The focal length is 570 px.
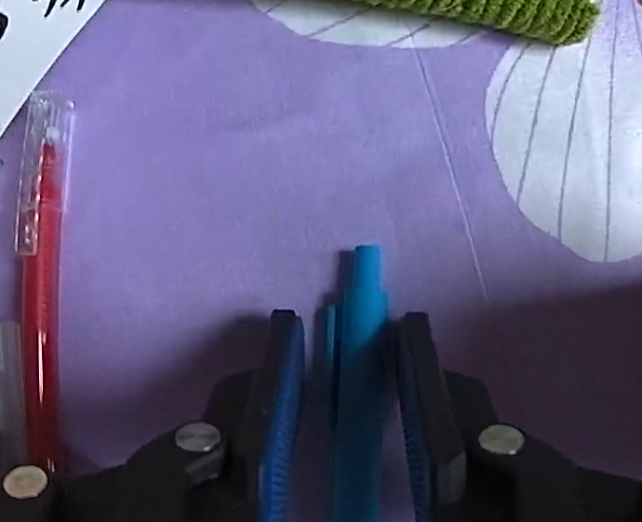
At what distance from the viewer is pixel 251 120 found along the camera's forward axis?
139 millimetres

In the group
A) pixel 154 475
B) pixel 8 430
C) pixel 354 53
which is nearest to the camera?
pixel 154 475

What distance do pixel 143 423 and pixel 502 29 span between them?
0.134 meters

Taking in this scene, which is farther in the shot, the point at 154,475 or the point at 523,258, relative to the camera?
the point at 523,258

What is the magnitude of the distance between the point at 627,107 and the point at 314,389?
4.35 inches

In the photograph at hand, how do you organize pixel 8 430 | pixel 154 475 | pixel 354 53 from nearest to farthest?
pixel 154 475, pixel 8 430, pixel 354 53

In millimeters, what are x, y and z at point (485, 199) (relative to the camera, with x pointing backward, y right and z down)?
(-133, 40, -14)

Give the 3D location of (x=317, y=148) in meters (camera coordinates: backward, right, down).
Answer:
(-0.137, -0.001, -0.027)

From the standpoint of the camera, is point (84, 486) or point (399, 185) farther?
point (399, 185)

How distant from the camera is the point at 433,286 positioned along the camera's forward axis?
13.0cm

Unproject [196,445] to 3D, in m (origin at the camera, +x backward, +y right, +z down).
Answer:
(-0.083, -0.019, 0.028)

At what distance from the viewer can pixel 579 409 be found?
0.403ft

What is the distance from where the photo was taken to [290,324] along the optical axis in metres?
0.118

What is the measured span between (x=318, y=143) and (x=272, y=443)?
0.255 feet

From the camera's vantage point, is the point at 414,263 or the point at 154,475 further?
the point at 414,263

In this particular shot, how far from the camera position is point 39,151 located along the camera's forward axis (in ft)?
0.436

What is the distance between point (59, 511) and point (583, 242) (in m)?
0.125

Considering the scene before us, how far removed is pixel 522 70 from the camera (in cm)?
13.9

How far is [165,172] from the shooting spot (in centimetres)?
13.8

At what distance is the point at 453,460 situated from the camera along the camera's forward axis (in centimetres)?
7.7

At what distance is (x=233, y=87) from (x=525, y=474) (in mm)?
113

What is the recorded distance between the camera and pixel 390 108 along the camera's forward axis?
139mm
